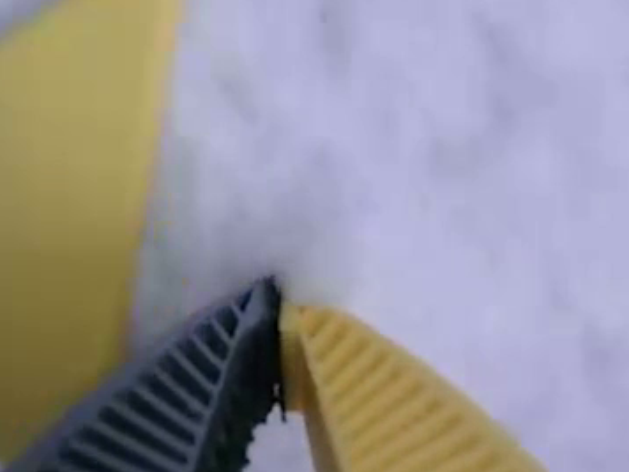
point (555, 30) camera depth = 4.2 inches
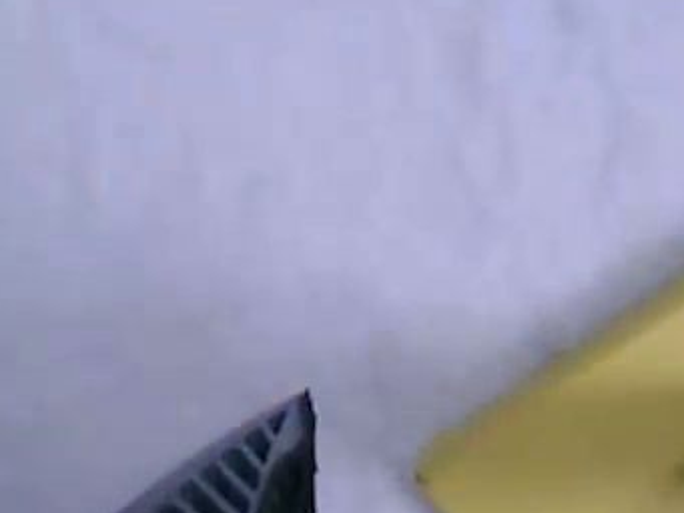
point (538, 231) camera depth = 4.9 inches
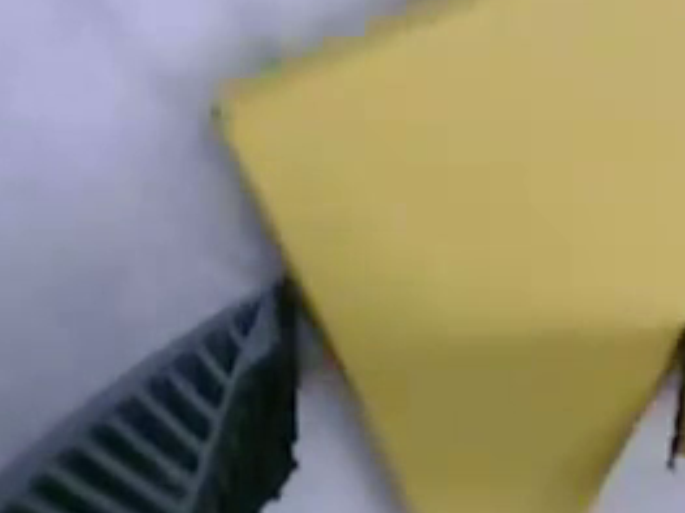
the yellow triangle near (548, 173) camera depth = 4.1 inches
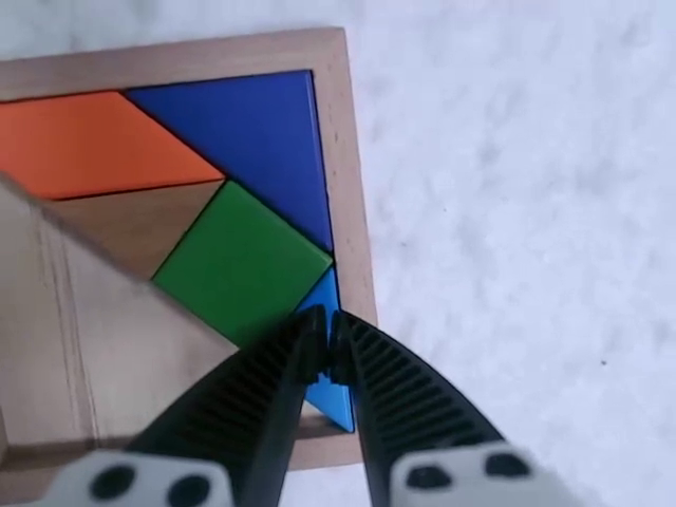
the small blue triangle near (330, 399) camera depth = 5.5 inches
